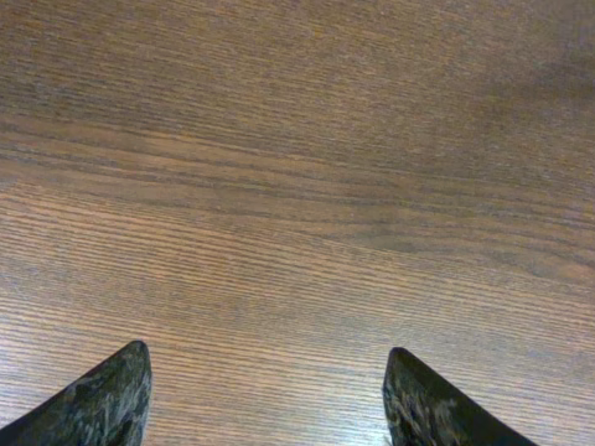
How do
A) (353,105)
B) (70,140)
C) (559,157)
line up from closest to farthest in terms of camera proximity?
(70,140)
(353,105)
(559,157)

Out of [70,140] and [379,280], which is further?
[379,280]

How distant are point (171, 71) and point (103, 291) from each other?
0.10 meters

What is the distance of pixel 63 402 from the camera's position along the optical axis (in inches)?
2.45

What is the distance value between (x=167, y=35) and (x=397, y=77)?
108 mm

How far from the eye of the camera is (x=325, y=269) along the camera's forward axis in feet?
0.63

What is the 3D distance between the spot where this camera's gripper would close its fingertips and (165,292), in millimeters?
98

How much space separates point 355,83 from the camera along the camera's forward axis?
0.19 metres

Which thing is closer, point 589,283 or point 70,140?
point 70,140

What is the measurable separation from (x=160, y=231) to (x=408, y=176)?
0.12 meters

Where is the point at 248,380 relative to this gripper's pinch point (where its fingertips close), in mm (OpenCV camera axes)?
(-17, 39, 90)

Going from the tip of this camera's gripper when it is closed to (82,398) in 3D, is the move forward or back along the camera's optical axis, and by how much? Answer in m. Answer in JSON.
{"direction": "back", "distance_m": 0.031}

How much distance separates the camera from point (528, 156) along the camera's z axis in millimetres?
210

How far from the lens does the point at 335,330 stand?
192 millimetres

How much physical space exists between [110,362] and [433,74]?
0.615ft

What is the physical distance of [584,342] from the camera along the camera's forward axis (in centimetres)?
21.9

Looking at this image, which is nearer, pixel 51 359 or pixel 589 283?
pixel 51 359

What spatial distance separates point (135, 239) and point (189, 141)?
0.05 metres

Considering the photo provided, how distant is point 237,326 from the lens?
0.602ft

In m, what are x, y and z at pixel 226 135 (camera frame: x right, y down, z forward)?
(-0.032, -0.039, 0.181)

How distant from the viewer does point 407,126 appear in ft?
0.65

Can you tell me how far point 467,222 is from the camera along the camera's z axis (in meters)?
0.20

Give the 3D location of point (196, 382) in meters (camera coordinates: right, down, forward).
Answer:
(-0.046, 0.073, 0.181)

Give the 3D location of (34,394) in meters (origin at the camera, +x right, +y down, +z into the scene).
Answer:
(-0.115, 0.075, 0.167)

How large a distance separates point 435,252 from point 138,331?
0.476 feet

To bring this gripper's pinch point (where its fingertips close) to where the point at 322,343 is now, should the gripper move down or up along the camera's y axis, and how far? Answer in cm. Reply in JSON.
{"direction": "down", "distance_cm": 2.3}

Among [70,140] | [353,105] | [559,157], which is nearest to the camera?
[70,140]
